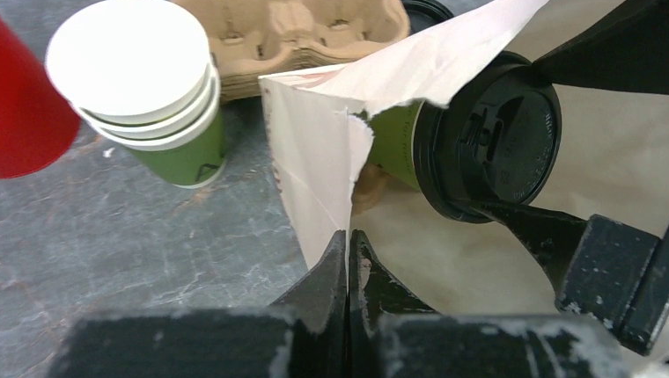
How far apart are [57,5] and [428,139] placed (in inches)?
17.65

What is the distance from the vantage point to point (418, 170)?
18.4 centimetres

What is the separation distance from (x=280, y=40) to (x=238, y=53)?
5.5 cm

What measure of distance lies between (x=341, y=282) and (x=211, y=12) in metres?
0.336

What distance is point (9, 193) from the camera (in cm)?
33.9

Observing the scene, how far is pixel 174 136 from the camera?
0.252 meters

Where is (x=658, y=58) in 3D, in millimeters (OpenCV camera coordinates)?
(117, -47, 131)

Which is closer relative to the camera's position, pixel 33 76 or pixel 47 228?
pixel 33 76

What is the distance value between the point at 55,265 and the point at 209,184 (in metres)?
0.136

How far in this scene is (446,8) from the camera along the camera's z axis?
43.2cm

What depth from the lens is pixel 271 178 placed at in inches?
14.28

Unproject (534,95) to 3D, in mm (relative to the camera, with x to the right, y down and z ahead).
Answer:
(96, -45, 176)

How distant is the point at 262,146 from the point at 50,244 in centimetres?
19.4

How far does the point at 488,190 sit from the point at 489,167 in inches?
0.43

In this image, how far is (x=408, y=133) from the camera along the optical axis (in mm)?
185

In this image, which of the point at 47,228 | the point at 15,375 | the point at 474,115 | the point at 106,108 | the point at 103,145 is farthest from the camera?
the point at 103,145

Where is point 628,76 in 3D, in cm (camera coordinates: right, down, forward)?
(11.9, -4.5, 14.6)

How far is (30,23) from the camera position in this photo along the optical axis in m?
0.407

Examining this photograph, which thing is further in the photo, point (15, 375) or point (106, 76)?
point (15, 375)

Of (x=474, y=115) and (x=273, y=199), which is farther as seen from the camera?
(x=273, y=199)

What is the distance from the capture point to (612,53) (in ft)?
0.459

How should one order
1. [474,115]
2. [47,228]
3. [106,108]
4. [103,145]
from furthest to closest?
[103,145] → [47,228] → [106,108] → [474,115]

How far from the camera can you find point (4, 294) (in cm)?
30.9
